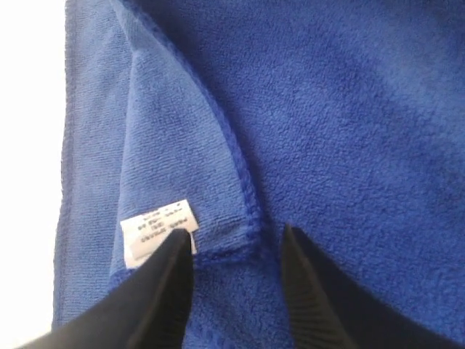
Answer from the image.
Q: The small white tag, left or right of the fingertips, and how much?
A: Left: 0.034 m.
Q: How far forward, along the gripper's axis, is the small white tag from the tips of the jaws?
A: Around 0.011 m.
